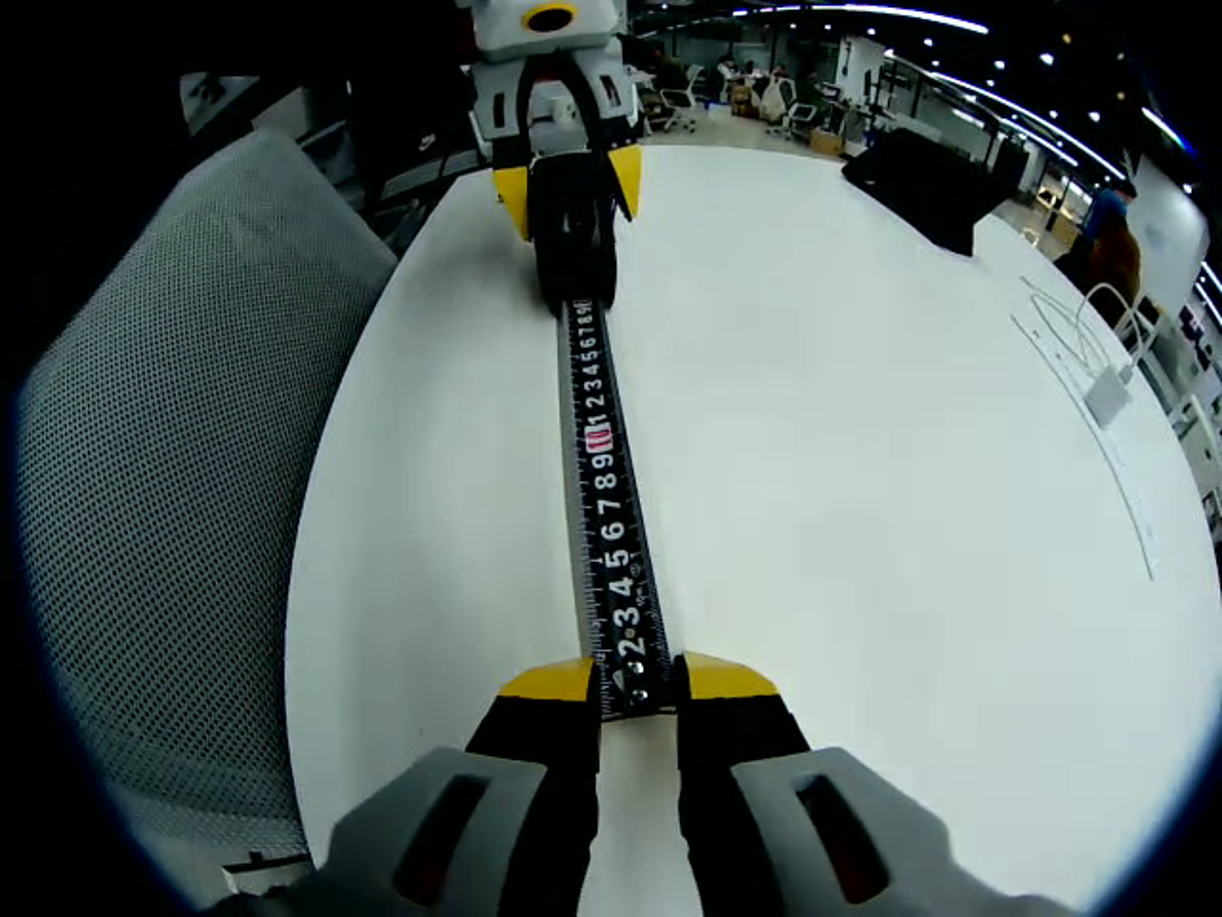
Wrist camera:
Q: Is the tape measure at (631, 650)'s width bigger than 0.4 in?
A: Yes
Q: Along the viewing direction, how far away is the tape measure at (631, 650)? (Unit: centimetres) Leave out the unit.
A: 11.9
